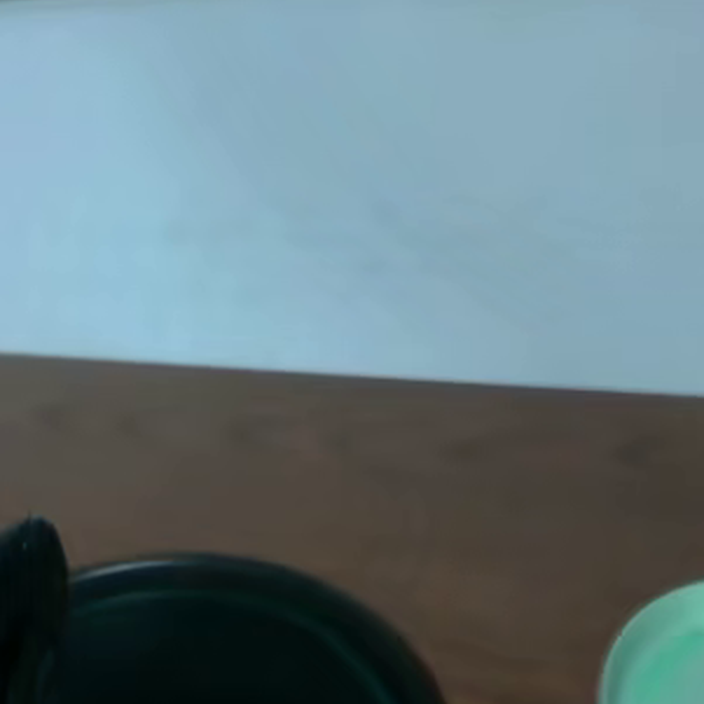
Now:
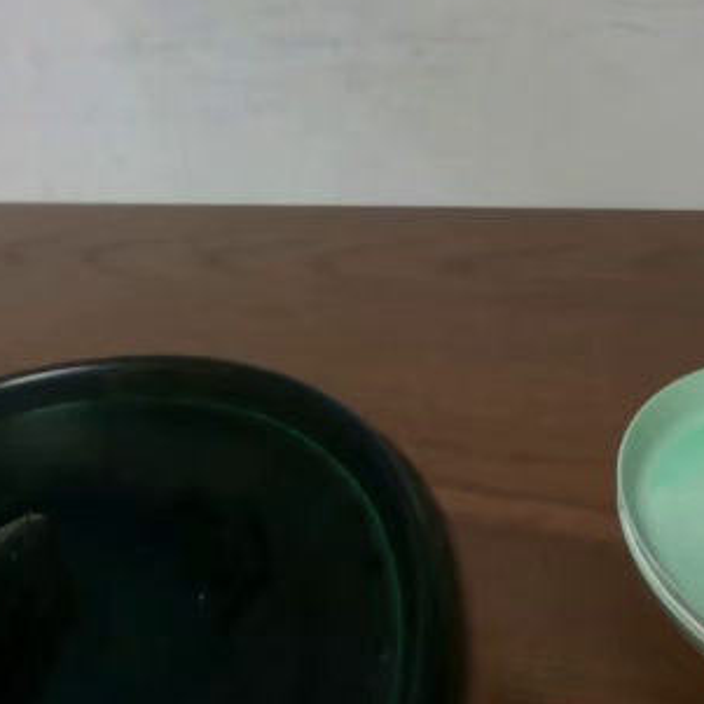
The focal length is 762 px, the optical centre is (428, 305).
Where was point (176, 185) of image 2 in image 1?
[203, 350]
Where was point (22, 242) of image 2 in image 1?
[63, 404]
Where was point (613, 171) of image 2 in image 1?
[596, 359]
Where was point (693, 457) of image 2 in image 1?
[663, 674]
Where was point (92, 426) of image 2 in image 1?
[149, 621]
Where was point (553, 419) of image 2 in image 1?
[546, 625]
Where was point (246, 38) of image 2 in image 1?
[275, 234]
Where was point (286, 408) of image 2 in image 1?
[320, 611]
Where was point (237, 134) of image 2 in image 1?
[262, 311]
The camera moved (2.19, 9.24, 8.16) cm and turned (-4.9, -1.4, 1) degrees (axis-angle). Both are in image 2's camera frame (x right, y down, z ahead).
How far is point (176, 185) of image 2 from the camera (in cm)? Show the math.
Same point in image 1: (203, 350)
Lens distortion: small
Without the rotation = (203, 350) rotated by (4.9, 1.4, -1) degrees = (224, 288)
Parallax in y = 288 - 185 = 103 px
Pixels from centre = 288 - 305 = -17 px
Depth = (focal length * move down - pixels from centre * move ahead) / parallax = (762 * 9.24 - (-17) * 8.16) / 103 = (7040.88 - (-138.72)) / 103 = 7179.6 / 103 = 69.7 cm
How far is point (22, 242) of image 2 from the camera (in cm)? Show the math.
Same point in image 1: (63, 404)
Lens distortion: small
Without the rotation = (63, 404) rotated by (4.9, 1.4, -1) degrees = (90, 344)
Parallax in y = 344 - 242 = 102 px
Pixels from centre = 344 - 305 = 39 px
Depth = (focal length * move down - pixels from centre * move ahead) / parallax = (762 * 9.24 - 39 * 8.16) / 102 = (7040.88 - 318.24) / 102 = 6722.64 / 102 = 65.9 cm
